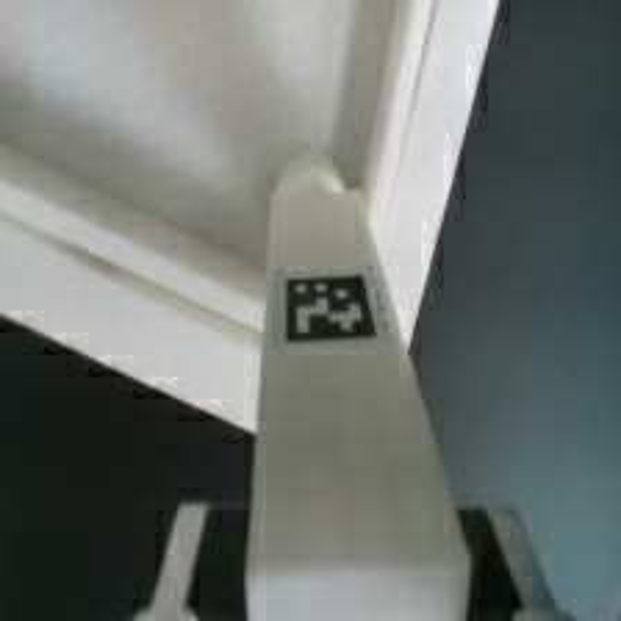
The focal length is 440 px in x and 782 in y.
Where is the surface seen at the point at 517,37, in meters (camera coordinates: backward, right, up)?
(-0.183, 0.084, 0.063)

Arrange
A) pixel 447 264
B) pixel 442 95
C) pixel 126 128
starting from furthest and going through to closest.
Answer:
pixel 447 264 → pixel 126 128 → pixel 442 95

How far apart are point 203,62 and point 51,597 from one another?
17.2 centimetres

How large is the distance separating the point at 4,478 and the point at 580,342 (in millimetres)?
279

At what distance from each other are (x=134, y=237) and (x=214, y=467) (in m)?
0.076

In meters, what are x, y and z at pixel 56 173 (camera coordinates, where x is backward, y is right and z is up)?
(-0.179, -0.105, 0.030)

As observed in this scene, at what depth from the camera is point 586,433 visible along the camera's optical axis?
8.77 inches

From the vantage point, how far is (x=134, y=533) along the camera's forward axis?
0.717ft

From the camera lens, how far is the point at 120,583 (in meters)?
0.224

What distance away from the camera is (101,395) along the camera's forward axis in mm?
203

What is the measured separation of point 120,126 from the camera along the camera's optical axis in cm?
17.8

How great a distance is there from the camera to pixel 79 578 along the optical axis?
0.728 ft

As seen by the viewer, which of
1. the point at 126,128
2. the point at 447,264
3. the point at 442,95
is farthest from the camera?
the point at 447,264

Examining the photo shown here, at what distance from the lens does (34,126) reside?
17.6cm

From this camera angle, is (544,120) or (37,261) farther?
(544,120)

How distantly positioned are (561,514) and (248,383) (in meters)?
0.172

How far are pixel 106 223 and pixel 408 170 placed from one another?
0.116 metres

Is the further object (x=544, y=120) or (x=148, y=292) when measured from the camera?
(x=544, y=120)

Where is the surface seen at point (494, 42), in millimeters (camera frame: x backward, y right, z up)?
(-183, 75, 62)

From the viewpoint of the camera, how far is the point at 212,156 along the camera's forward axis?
0.600 feet

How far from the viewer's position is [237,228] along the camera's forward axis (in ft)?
0.621

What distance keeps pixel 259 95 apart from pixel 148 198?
0.053 metres
